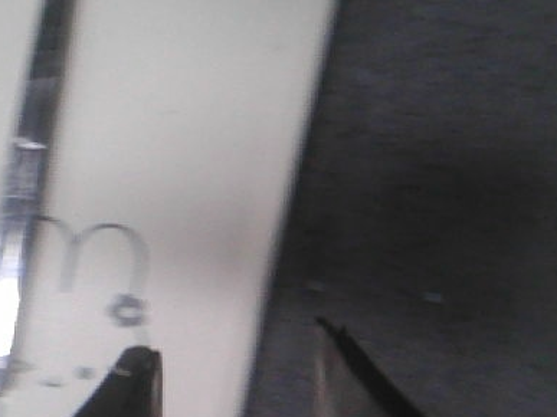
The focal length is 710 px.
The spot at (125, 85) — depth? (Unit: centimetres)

About 21.7 cm

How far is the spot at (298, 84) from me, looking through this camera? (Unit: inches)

About 8.7 in

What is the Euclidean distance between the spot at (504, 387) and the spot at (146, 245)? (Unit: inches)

About 5.0 in

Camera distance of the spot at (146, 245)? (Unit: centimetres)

About 22.2 cm

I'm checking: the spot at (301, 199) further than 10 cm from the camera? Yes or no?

Yes

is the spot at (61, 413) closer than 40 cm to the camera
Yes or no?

Yes

